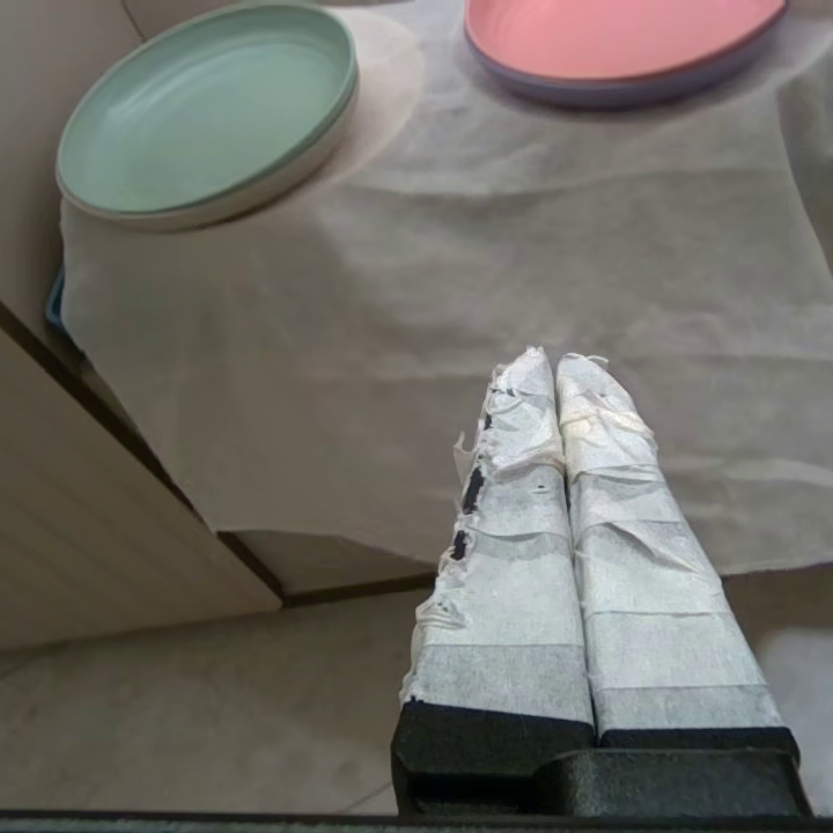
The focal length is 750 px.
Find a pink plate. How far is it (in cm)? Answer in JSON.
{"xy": [559, 38], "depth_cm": 46.8}
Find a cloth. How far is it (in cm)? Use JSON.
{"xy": [661, 238], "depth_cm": 42.3}
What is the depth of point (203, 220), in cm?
42.4
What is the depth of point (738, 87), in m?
0.410
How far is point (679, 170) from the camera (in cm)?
40.7
